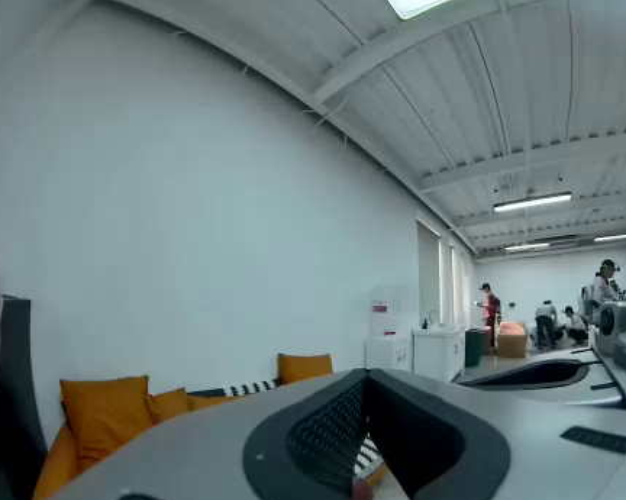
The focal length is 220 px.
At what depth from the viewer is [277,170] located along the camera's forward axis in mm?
1523

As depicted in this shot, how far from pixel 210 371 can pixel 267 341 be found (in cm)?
36.5

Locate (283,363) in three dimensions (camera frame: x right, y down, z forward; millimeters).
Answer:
(-200, 680, 1252)

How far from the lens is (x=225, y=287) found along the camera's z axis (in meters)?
1.184

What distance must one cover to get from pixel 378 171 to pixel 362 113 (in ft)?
2.421

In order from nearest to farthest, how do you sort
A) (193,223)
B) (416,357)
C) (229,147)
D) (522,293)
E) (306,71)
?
1. (193,223)
2. (229,147)
3. (306,71)
4. (416,357)
5. (522,293)

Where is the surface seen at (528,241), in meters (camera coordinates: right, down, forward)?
(4.675, -0.277, 3.380)

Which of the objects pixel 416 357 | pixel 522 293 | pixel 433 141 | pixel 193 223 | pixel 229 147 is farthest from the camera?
pixel 522 293

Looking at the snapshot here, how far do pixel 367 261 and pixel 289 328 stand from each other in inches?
40.19

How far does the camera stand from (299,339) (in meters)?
1.417

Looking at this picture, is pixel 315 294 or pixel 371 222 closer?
pixel 315 294

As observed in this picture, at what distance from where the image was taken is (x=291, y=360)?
4.167ft

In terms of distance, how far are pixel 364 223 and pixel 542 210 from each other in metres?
3.627

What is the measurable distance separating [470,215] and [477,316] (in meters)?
2.345

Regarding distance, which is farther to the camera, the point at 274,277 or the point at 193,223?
the point at 274,277

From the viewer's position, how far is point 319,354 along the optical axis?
1497mm

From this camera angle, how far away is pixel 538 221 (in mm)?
2924

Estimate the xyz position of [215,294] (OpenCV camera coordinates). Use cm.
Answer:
(-52.4, 23.0, 114.4)

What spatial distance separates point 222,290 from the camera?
117.3cm

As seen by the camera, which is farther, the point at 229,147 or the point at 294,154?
the point at 294,154

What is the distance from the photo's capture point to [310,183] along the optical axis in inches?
67.58

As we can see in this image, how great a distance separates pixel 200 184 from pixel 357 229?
4.384 ft

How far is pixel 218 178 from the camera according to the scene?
1246 millimetres
